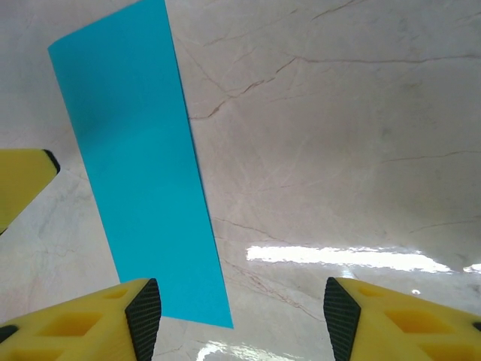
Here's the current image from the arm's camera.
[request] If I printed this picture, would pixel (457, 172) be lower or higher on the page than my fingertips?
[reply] Higher
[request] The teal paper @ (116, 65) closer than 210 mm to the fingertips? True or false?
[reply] True
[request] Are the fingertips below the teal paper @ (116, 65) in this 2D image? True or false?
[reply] True
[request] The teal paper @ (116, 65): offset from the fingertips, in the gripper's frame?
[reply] Left 75 mm, up 57 mm, forward 121 mm
